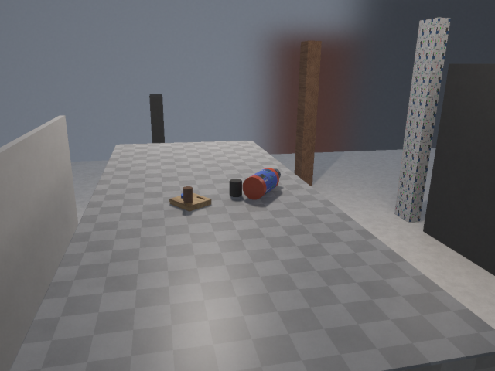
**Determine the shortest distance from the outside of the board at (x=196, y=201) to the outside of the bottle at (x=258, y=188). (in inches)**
Around 3.3 inches

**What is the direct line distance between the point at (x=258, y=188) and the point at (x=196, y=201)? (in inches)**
Around 5.8 inches

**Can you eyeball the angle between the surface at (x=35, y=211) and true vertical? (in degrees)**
Around 0 degrees

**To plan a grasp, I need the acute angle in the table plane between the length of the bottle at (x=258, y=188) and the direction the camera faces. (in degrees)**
Around 25 degrees

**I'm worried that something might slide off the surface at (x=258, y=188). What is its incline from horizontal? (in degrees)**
Around 90 degrees

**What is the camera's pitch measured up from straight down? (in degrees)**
Around 73 degrees

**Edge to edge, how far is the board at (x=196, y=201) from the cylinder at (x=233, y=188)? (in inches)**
Around 2.7 inches

